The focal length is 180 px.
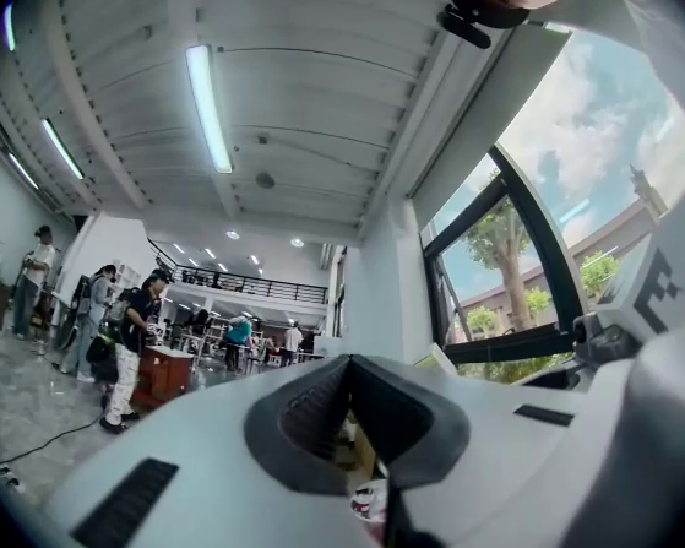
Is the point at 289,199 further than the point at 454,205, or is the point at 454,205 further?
the point at 289,199

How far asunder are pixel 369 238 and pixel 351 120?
1.397 metres

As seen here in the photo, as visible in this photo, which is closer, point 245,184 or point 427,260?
point 427,260

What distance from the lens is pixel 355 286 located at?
9.270 ft

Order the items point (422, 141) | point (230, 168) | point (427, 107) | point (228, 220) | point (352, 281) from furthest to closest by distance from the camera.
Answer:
point (352, 281)
point (228, 220)
point (230, 168)
point (422, 141)
point (427, 107)

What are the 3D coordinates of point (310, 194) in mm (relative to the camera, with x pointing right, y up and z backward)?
(-411, 1018, -2219)

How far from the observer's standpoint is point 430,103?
0.983m

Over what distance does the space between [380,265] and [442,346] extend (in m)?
0.966

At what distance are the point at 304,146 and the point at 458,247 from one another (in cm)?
170.6

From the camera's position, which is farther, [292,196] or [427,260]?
[292,196]

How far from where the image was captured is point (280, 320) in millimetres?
4972

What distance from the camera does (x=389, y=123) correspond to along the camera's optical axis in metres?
1.335

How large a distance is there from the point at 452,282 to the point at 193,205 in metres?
3.674

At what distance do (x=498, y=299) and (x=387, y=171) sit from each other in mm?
1467

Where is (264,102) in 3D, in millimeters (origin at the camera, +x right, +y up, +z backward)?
(-696, 1489, -1168)

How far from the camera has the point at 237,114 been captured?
1.243 meters

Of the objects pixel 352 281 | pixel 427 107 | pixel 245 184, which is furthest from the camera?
pixel 352 281

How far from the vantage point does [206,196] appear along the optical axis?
2.265m

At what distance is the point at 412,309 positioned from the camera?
128.8cm

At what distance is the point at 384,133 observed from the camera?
1430mm

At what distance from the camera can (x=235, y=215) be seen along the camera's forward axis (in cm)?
242.4

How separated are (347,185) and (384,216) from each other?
625 mm

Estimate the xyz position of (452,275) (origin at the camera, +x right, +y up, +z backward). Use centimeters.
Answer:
(84.7, -1.6, -129.3)
